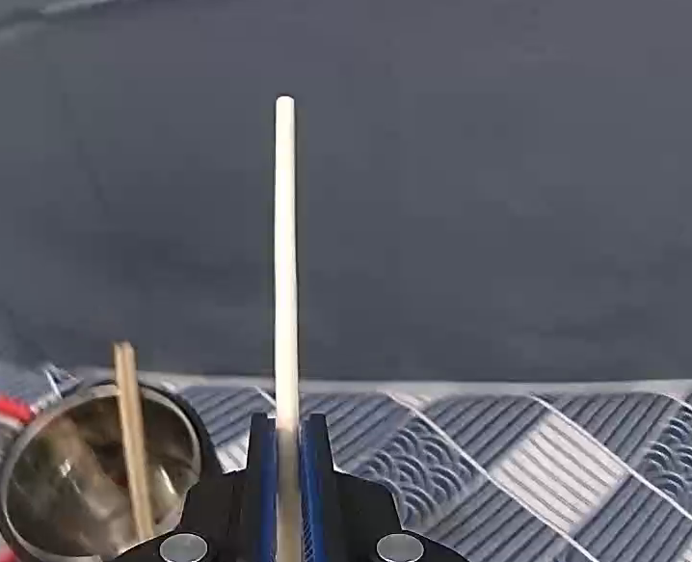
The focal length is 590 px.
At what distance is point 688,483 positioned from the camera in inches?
14.07

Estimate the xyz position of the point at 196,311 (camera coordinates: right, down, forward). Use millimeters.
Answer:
(-111, 23, 431)

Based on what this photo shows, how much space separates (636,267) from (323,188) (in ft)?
0.69

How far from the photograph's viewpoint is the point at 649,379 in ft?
1.39

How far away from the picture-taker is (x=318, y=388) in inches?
18.36

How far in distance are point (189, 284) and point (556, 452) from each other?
29.2 centimetres

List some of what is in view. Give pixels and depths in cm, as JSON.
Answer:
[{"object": "checked cloth", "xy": [663, 514], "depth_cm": 34.8}, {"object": "cup", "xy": [94, 475], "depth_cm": 27.2}]

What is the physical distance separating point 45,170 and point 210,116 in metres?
0.13

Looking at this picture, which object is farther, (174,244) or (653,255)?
(174,244)

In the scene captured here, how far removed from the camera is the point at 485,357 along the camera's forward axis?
0.43m

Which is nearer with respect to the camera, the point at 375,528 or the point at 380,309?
the point at 375,528

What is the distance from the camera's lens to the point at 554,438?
40.8 centimetres

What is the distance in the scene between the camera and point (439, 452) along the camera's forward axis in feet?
1.35

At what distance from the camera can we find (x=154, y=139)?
33.7 cm

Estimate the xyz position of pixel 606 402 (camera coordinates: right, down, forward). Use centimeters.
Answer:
(20.3, 9.1, 42.0)

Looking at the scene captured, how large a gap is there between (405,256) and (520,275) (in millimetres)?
77

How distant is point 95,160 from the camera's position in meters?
0.35

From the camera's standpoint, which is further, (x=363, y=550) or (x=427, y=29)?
(x=427, y=29)
